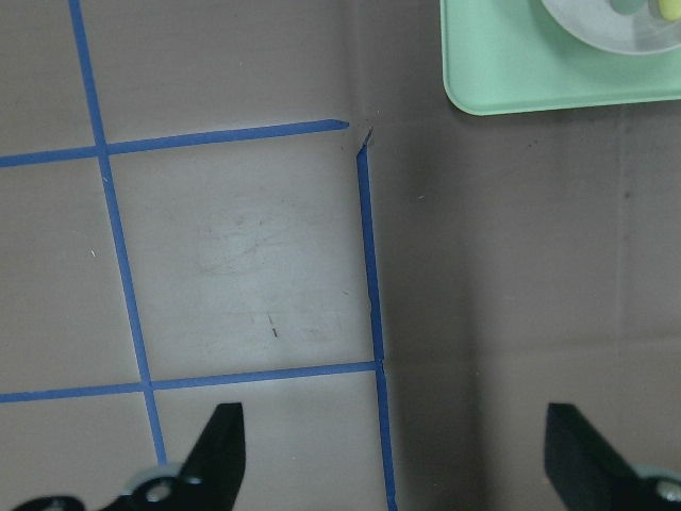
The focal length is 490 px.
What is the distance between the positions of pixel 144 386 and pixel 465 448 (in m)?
0.365

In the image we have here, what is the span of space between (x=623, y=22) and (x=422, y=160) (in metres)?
0.212

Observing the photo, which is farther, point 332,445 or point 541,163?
point 332,445

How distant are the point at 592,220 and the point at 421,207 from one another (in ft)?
0.546

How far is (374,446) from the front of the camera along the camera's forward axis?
0.553 m

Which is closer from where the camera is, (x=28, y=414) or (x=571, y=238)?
(x=571, y=238)

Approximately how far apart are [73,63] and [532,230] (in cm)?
48.2

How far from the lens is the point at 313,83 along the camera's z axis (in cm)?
47.8

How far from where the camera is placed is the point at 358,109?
1.582 ft

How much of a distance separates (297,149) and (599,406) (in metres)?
0.421

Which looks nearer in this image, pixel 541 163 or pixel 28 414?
pixel 541 163

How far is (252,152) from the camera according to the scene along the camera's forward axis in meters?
0.492

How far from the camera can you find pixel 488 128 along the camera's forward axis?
481 mm

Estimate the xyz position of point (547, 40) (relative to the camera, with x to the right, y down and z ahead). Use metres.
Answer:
(0.186, -0.197, 0.452)

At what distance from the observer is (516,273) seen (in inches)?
20.02

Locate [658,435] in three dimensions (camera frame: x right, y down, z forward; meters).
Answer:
(0.343, 0.199, 0.537)

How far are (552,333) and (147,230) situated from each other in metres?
0.437

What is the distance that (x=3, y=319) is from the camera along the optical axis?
529 mm

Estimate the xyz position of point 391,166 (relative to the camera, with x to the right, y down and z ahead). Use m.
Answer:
(0.046, -0.088, 0.492)

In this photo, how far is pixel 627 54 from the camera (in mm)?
441

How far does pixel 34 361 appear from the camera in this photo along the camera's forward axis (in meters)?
0.538
